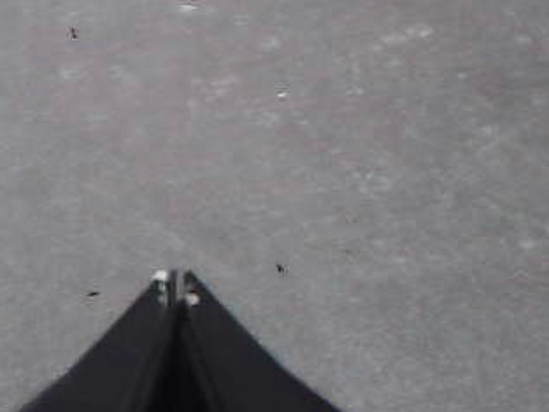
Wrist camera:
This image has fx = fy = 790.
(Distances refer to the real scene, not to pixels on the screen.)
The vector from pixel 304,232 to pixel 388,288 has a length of 44 millimetres.
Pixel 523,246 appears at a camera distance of 325 millimetres.
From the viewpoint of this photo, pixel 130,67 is 459 millimetres away.
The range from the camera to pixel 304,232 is 336 millimetres.
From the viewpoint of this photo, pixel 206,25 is 501 millimetres away.
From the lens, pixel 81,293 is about 310 millimetres away.
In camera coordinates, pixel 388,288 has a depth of 309 millimetres.
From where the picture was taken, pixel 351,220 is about 341 millimetres away.
